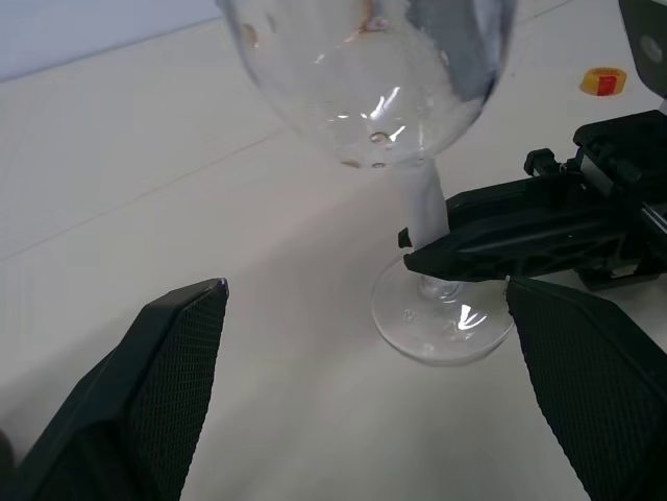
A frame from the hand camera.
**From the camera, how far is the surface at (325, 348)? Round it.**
roughly 7 in

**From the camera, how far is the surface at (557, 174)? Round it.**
roughly 6 in

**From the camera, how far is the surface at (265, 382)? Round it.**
roughly 7 in

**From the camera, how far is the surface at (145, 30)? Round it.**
roughly 22 in

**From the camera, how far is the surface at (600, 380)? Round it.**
roughly 3 in

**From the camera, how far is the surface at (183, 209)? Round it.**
roughly 11 in

